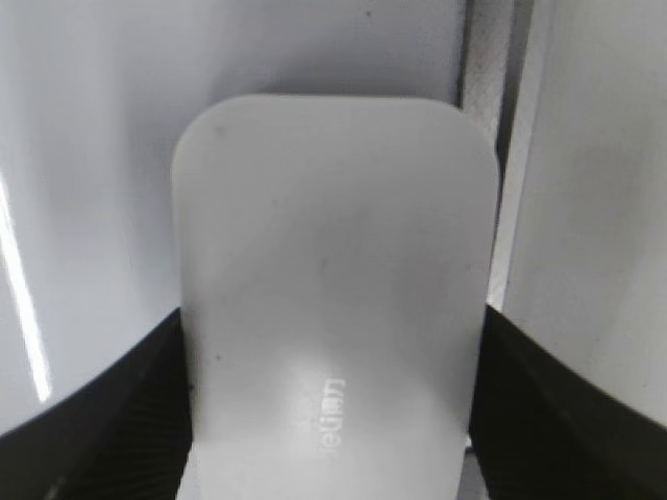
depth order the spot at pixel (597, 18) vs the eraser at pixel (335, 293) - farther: The spot at pixel (597, 18).
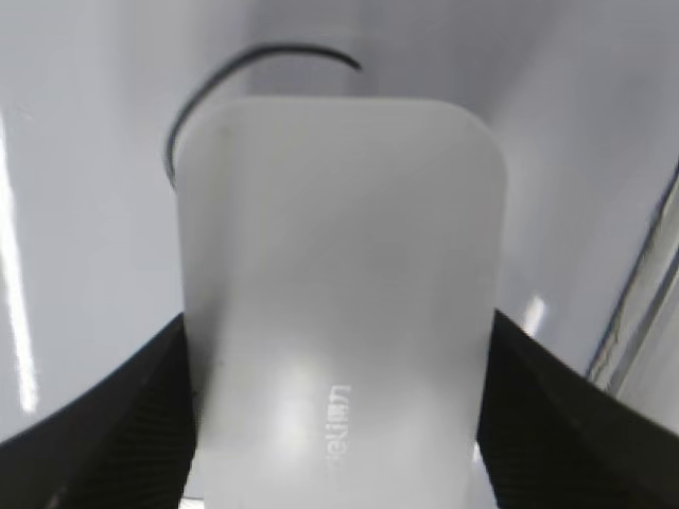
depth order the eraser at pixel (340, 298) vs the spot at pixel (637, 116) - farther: The spot at pixel (637, 116).
